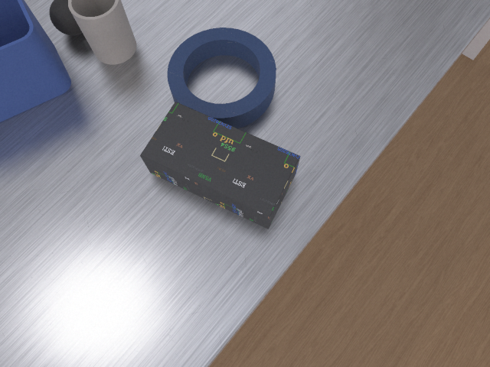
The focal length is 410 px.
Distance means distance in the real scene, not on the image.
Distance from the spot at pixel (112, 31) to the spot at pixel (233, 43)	118 millimetres
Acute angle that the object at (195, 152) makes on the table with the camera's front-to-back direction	61°
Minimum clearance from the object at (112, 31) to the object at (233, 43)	52 millimetres
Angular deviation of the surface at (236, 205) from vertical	1°
